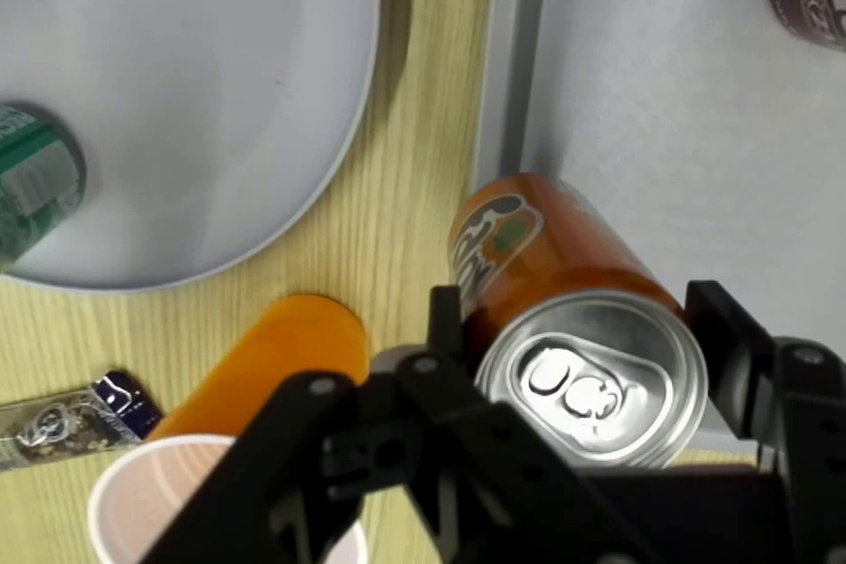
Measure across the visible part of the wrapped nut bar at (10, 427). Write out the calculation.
Physical size ≈ 3.3 cm
Edges: (4, 405), (21, 468)
Size in the image = sqrt((21 - 4)^2 + (468 - 405)^2) = 65 px
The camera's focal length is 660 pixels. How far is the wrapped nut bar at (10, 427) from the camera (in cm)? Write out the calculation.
Distance from the camera = focal length * physical size / size in the image = 660 * 3.3 / 65 = 33.5 cm
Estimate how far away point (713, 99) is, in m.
0.265
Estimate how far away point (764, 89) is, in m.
0.263
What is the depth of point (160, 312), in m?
0.321
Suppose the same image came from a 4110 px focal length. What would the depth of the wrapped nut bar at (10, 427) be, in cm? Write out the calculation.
Distance from the camera = focal length * physical size / size in the image = 4110 * 3.3 / 65 = 208.7 cm
